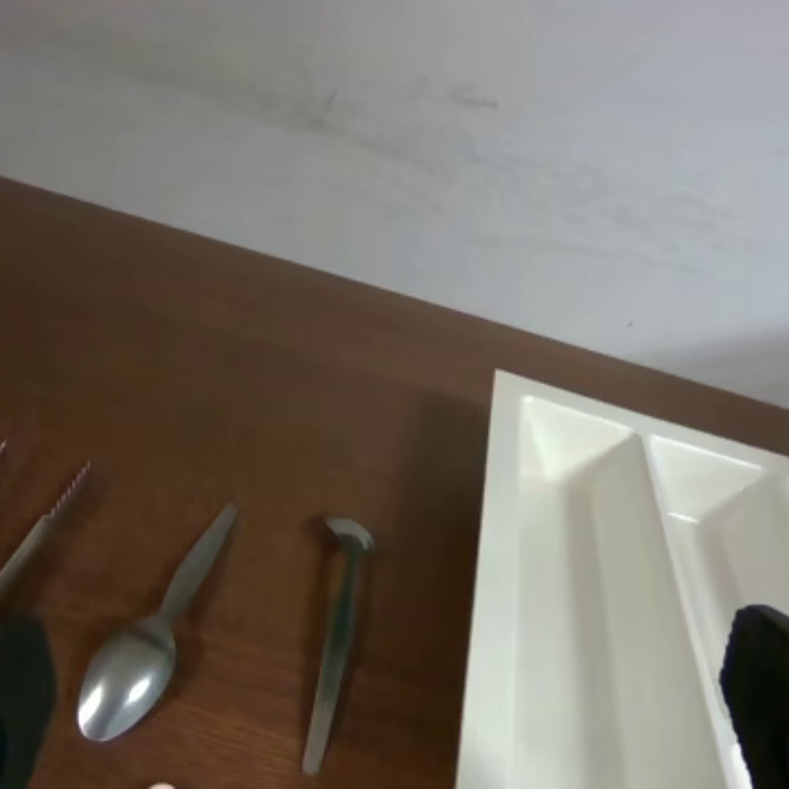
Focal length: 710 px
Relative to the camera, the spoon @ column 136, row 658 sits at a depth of 10.2 inches.
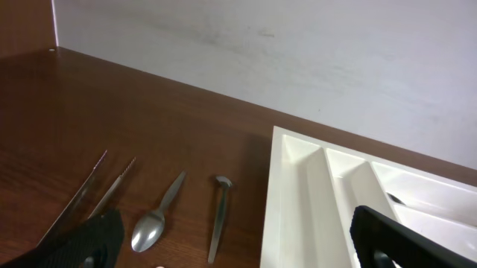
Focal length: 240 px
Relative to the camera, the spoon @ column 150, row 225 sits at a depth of 10.1 inches.
